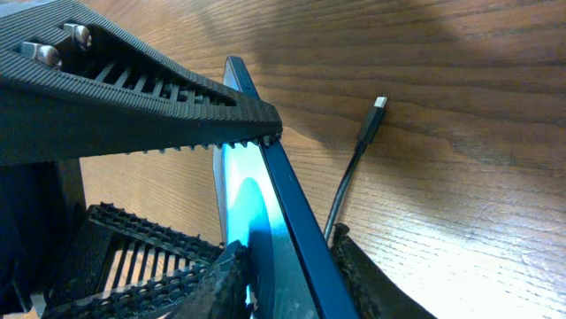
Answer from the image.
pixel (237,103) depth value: 89 millimetres
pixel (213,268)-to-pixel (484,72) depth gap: 60 millimetres
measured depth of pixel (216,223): 287 millimetres
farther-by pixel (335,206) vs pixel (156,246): 57 millimetres
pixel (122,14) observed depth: 487 millimetres
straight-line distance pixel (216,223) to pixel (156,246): 154 millimetres
